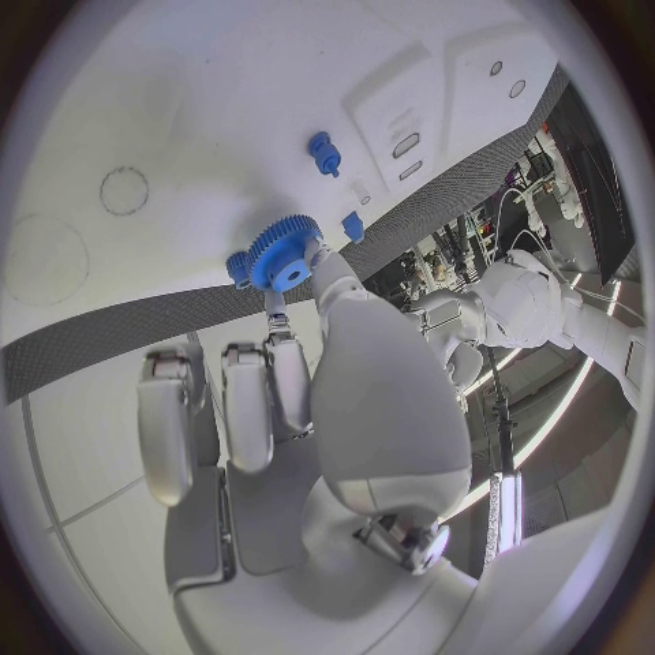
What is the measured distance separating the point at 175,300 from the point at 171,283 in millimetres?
46

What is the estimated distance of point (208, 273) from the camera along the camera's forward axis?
143 millimetres

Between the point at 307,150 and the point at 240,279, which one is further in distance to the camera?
the point at 240,279

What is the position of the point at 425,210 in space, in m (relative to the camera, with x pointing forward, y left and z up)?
(0.290, -0.192, 0.175)

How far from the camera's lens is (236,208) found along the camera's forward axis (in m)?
0.10

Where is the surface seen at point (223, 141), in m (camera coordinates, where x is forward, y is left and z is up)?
(0.058, 0.043, 0.065)

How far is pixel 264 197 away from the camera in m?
0.10

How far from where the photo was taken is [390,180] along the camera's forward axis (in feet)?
0.49

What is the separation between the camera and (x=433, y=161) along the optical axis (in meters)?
0.14

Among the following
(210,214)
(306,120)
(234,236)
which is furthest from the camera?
(234,236)

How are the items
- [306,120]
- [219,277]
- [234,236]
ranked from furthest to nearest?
[219,277] > [234,236] > [306,120]

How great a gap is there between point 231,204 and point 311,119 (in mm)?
60

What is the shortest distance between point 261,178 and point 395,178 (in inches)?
4.99

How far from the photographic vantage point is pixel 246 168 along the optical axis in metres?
0.08

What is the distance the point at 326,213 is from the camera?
16.2 centimetres

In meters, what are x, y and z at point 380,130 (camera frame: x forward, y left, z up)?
(0.088, -0.036, 0.100)

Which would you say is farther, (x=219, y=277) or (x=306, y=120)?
(x=219, y=277)

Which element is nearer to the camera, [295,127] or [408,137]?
[295,127]

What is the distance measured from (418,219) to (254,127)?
0.35 m

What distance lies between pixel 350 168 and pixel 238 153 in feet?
0.27

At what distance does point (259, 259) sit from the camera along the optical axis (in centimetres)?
10.8

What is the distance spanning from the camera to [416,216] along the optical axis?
0.30m

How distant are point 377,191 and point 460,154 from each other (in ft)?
0.36
